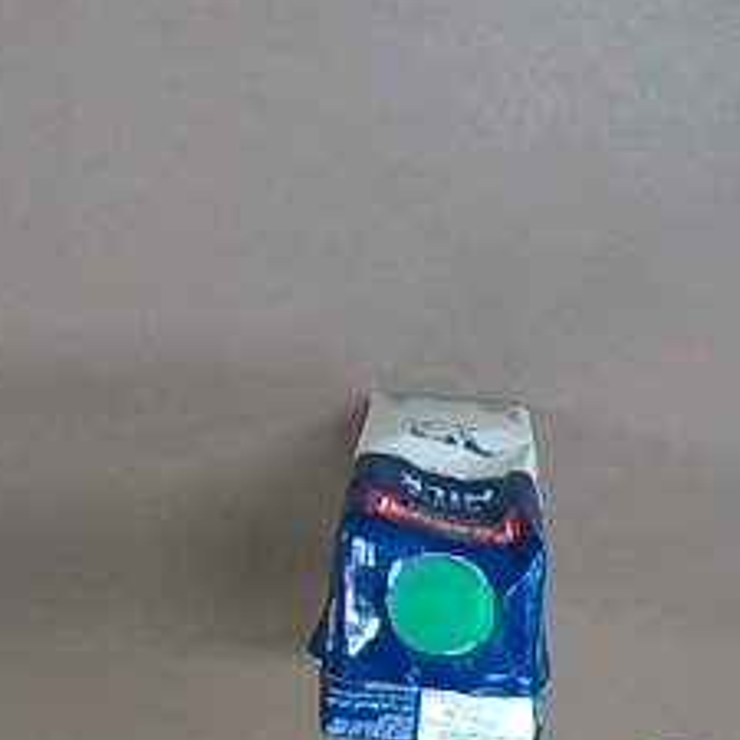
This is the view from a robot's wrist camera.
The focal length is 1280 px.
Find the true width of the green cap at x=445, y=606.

~33 millimeters

